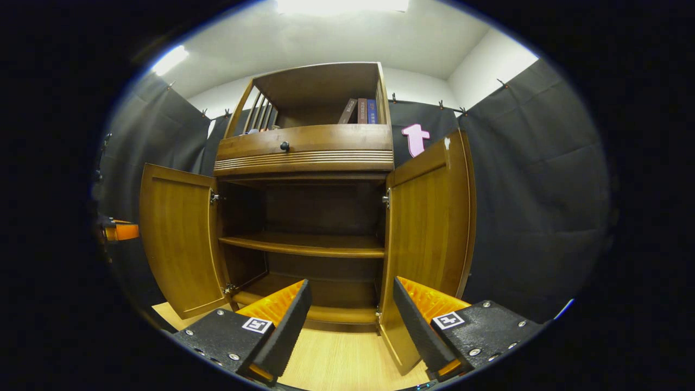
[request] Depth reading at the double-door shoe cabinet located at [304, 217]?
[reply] From the look of it, the double-door shoe cabinet located at [304, 217] is 82.7 centimeters from the camera.
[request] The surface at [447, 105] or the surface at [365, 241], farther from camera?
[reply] Between the surface at [447, 105] and the surface at [365, 241], the one lying at greater depth is the surface at [447, 105].
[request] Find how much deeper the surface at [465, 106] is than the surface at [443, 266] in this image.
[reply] Depth-wise, the surface at [465, 106] exceeds the surface at [443, 266] by 137.3 centimeters.
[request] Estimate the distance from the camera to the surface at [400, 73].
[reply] Seen from the camera, the surface at [400, 73] lies at a depth of 179.2 centimeters.
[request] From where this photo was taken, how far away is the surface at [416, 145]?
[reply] From the lens, the surface at [416, 145] is about 103.6 centimeters away.
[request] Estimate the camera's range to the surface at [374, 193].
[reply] The distance between the lens and the surface at [374, 193] is 81.3 centimeters.
